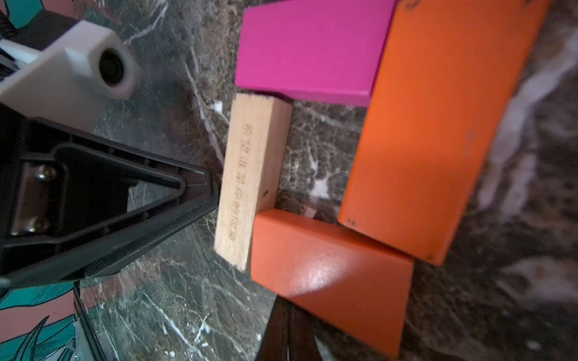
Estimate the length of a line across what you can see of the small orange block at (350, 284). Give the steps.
Physical span ≈ 5.9 cm
Opposite edges: (252, 239), (405, 309)
Span in the image = √((405 − 252)² + (309 − 239)²) = 168 px
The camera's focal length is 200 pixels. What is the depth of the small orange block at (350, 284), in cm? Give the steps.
Distance from the camera = focal length × physical span ÷ span in the image = 200 × 5.9 ÷ 168 = 7.0 cm
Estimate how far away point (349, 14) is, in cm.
6.1
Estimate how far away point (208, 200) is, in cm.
11.0
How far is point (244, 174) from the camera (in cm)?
9.2
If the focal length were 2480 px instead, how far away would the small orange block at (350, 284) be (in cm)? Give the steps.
Distance from the camera = focal length × physical span ÷ span in the image = 2480 × 5.9 ÷ 168 = 87.1 cm
